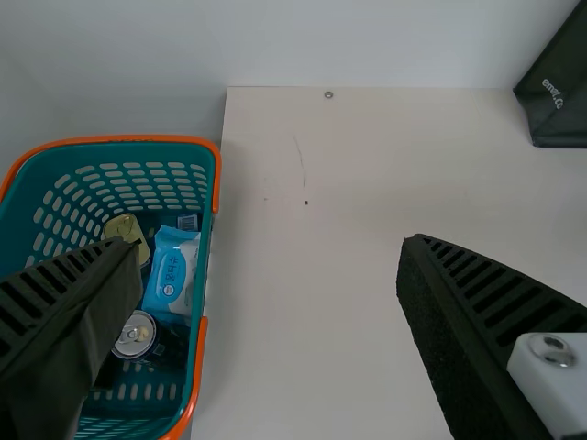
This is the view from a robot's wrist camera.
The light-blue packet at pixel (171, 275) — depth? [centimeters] 53.2cm
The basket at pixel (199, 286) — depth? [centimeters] 37.9cm
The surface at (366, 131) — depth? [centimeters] 55.6cm
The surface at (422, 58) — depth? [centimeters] 54.8cm
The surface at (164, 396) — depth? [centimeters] 51.1cm
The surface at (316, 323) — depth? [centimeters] 42.7cm
